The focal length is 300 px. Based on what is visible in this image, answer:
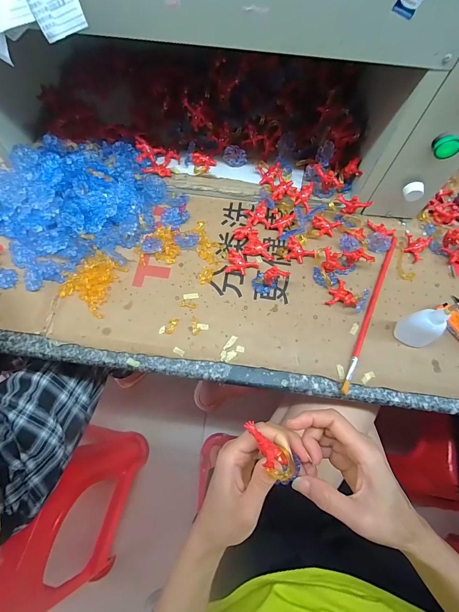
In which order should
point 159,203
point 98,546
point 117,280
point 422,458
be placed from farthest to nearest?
point 98,546 → point 422,458 → point 159,203 → point 117,280

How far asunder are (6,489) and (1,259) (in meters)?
0.34

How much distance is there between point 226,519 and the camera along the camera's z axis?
26.4 centimetres

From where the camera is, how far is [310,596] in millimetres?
339

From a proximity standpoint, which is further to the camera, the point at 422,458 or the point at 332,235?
the point at 422,458

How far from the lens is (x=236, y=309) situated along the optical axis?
1.423 feet

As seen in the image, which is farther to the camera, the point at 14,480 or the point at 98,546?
the point at 98,546

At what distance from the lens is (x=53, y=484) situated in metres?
0.52

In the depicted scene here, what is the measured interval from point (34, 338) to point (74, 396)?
0.16 meters

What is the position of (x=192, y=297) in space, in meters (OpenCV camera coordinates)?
(-0.053, -0.013, 0.439)

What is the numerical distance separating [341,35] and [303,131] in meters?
0.22

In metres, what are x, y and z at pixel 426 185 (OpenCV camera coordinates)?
(0.284, -0.173, 0.437)

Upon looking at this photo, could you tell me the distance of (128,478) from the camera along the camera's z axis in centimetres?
90.6

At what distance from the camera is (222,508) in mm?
269

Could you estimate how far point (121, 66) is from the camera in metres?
0.57

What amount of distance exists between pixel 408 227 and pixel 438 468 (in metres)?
0.55

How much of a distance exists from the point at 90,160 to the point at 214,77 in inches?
10.16

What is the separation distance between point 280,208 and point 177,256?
0.606 feet

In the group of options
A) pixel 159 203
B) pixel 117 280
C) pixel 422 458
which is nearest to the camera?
pixel 117 280

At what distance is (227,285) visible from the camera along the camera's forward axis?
44.9cm

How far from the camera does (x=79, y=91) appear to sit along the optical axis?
55.2 centimetres

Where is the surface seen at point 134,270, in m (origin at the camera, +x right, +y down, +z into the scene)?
(-0.142, -0.054, 0.455)

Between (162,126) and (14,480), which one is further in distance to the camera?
(162,126)
